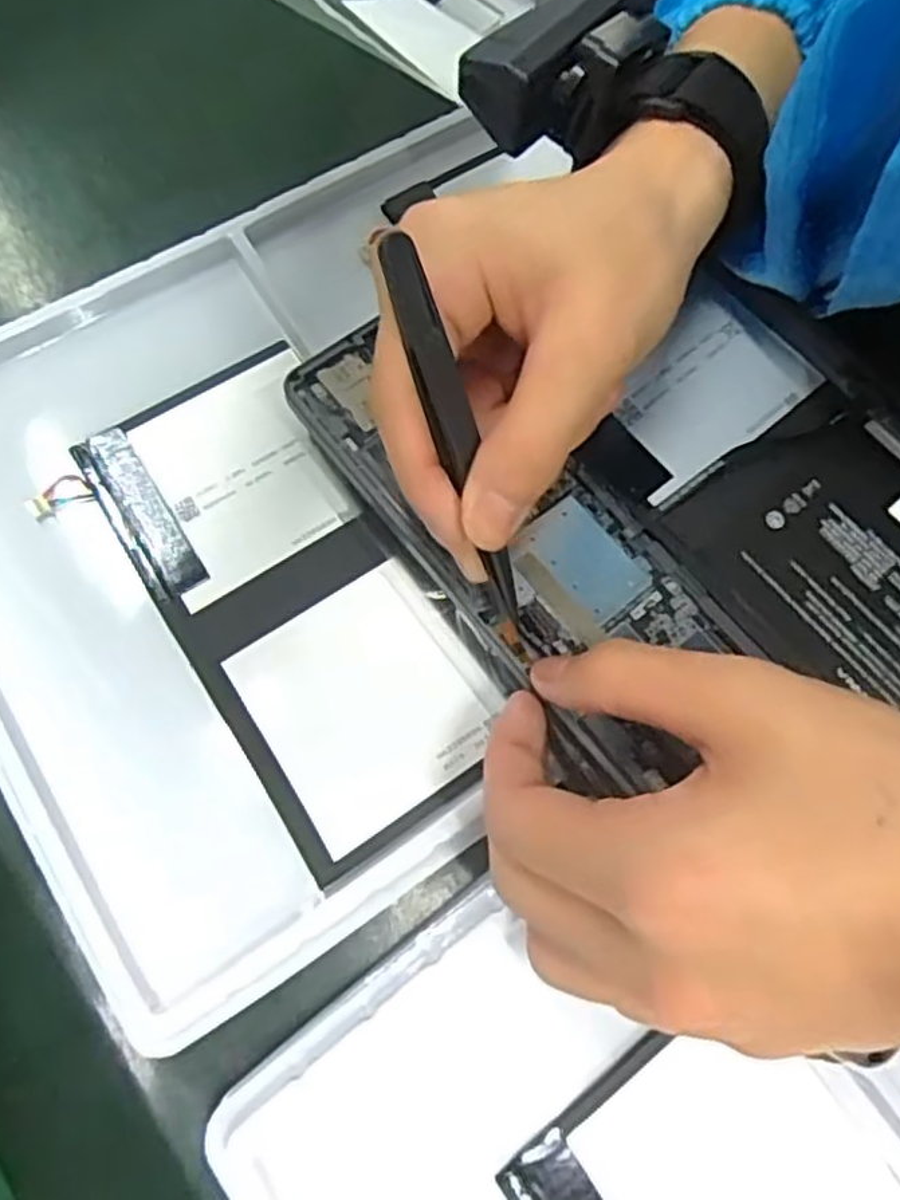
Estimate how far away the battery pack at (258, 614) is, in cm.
29.4
